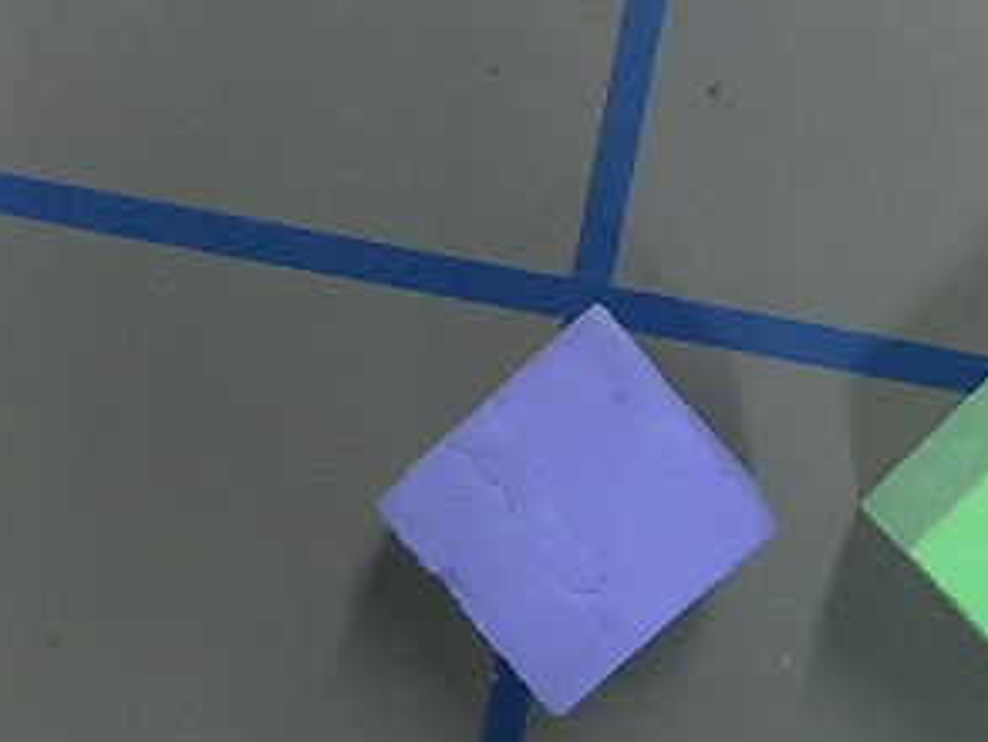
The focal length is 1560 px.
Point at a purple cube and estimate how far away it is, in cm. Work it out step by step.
Location: (578, 514)
Opposite edges: (466, 605), (691, 412)
Size in the image = √((691 - 466)² + (605 - 412)²) = 296 px
Physical size ≈ 6.1 cm
Depth = focal length · physical size / size in the image = 1560 · 6.1 / 296 = 32.1 cm
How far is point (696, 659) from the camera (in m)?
0.376
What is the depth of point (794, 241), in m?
0.382
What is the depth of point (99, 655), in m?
0.375
